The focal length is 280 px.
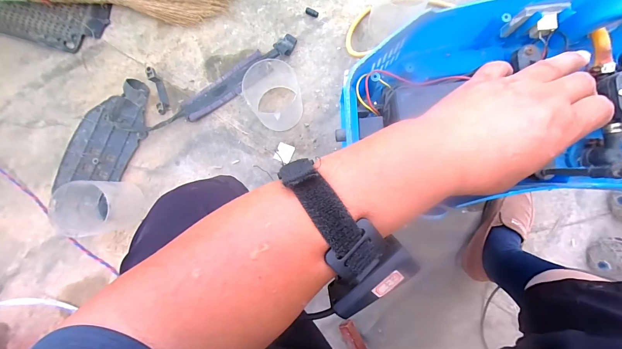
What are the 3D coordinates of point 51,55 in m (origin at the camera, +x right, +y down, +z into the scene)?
(-0.654, -0.301, 0.699)

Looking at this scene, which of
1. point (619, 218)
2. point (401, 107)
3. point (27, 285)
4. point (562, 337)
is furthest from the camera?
point (27, 285)

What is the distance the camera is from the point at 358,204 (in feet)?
0.546

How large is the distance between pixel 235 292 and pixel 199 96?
66.0cm

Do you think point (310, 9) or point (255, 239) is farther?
point (310, 9)

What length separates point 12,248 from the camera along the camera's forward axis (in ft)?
2.442

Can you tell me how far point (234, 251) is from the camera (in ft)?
0.499

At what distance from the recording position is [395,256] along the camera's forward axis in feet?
0.659

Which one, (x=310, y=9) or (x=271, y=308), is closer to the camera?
(x=271, y=308)

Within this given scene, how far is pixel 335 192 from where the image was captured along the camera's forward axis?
0.168 m

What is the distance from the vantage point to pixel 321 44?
713 mm

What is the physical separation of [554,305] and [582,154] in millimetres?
199

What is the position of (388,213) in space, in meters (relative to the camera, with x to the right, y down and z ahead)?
(0.048, 0.024, 0.170)

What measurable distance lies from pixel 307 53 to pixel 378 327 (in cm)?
69.6

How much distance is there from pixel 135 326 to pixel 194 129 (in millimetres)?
644

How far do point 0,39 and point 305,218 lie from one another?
39.69 inches

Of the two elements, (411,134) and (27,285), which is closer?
(411,134)

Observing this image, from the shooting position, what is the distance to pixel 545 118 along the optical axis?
0.186 metres

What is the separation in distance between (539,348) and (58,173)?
3.254 feet

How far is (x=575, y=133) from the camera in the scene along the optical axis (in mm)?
191

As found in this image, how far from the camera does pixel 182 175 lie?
2.307 ft

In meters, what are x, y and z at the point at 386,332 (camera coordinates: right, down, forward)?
(0.178, 0.373, 0.652)

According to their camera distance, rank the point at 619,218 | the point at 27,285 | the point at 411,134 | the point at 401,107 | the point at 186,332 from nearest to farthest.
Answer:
the point at 186,332, the point at 411,134, the point at 401,107, the point at 619,218, the point at 27,285
